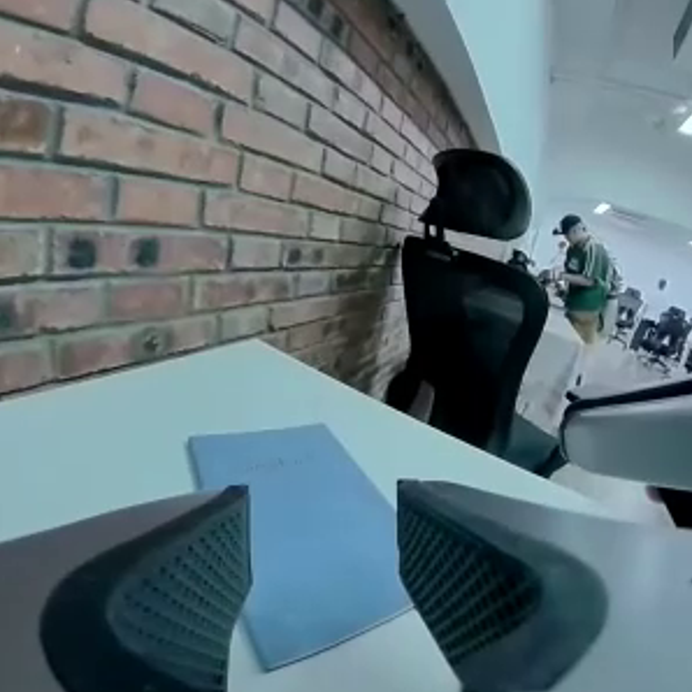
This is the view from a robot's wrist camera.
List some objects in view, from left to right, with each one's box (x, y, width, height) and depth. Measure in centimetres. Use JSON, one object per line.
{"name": "blue folder", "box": [188, 425, 223, 246], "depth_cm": 24.1}
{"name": "black office chair", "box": [385, 149, 179, 327], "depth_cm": 75.6}
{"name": "black office chair", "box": [611, 290, 32, 58], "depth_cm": 429.9}

